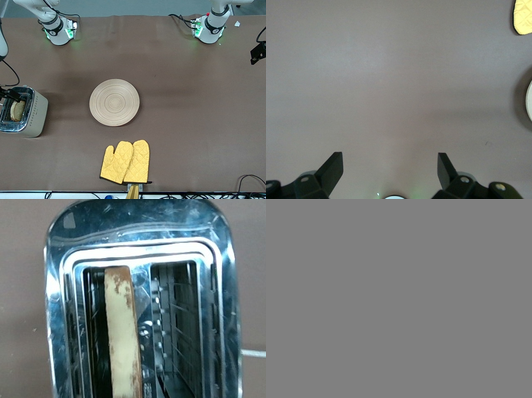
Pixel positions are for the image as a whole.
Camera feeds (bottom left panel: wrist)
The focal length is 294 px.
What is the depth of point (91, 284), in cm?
24.0
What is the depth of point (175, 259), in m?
0.23
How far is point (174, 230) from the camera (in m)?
0.22
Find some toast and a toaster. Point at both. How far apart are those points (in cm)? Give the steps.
Toast: at (123, 338), depth ≈ 20.4 cm
Toaster: at (141, 215), depth ≈ 22.0 cm
Difference across the image ≈ 9.1 cm
Depth difference = 22.0 - 20.4 = 1.6 cm
Total distance = sqrt(difference across the image^2 + depth difference^2) = sqrt(9.1^2 + 1.6^2) = 9.2 cm
